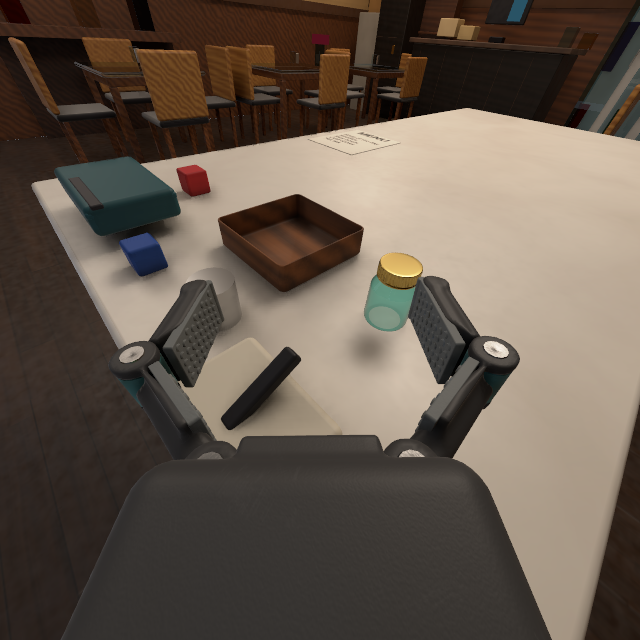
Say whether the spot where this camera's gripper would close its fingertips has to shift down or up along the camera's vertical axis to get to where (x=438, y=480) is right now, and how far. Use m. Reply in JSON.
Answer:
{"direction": "down", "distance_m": 0.041}

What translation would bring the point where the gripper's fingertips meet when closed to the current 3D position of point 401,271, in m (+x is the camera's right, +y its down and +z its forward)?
(0.095, -0.044, 0.174)

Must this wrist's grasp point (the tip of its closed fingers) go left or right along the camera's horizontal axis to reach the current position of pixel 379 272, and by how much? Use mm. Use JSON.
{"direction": "right", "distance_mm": 73}

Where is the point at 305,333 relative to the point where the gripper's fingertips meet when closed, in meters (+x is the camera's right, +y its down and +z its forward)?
(-0.017, 0.029, 0.221)

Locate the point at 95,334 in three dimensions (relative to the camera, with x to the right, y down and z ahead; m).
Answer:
(-1.039, 0.067, 1.258)

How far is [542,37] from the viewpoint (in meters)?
3.71

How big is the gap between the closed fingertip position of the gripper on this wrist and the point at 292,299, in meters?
0.27

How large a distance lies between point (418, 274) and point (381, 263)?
43 millimetres

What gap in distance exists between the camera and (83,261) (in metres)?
0.44

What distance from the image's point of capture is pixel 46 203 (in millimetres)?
564

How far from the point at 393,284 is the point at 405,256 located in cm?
4.6

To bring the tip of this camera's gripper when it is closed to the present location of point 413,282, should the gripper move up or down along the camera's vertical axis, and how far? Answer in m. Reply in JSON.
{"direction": "up", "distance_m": 0.032}

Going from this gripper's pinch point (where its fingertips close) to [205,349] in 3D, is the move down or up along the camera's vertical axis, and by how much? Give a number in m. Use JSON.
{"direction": "down", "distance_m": 0.024}

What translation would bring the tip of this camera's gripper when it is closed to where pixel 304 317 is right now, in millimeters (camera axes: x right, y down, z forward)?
(-19, 8, 241)

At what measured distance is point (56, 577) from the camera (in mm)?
709

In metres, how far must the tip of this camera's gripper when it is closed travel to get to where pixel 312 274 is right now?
0.30

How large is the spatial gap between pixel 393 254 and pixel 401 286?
0.05 m

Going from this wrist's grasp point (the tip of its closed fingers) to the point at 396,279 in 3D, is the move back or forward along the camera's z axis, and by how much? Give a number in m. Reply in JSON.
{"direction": "forward", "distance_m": 0.172}

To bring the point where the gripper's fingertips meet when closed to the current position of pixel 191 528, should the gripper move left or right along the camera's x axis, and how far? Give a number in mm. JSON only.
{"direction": "left", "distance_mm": 19}

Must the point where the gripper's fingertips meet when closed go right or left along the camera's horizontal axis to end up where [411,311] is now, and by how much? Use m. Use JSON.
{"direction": "right", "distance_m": 0.048}
